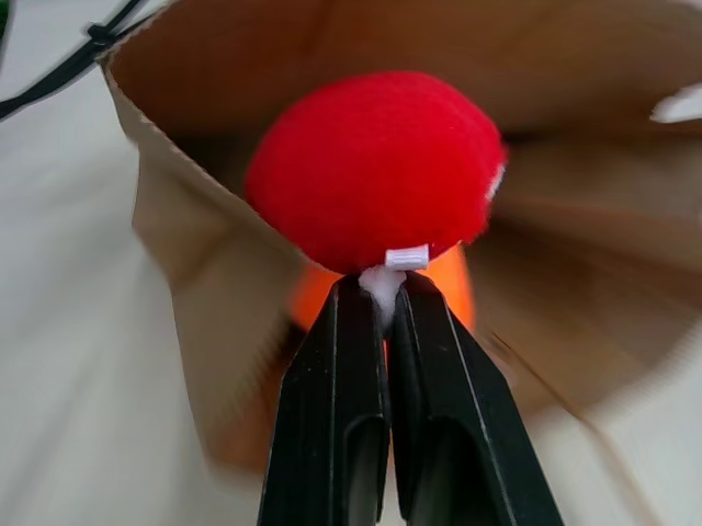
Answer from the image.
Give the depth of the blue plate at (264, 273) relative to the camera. not in the image
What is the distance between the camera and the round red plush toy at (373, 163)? 0.083 meters
